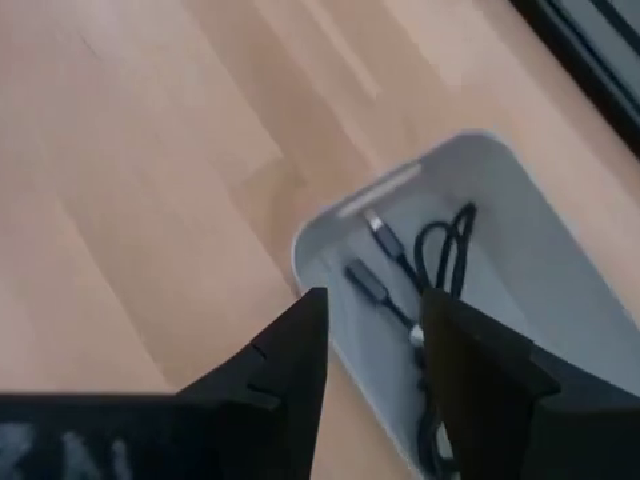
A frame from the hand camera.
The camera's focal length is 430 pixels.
Prompt: Report the depth value at the translucent grey tray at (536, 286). Give it in inches. Format: JSON
Response: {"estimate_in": 11.2}

Prompt: State the lateral offset of the translucent grey tray with respect to the gripper tips. Give it in inches. Format: JSON Use signs: + is left.
Response: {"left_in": -4.9}

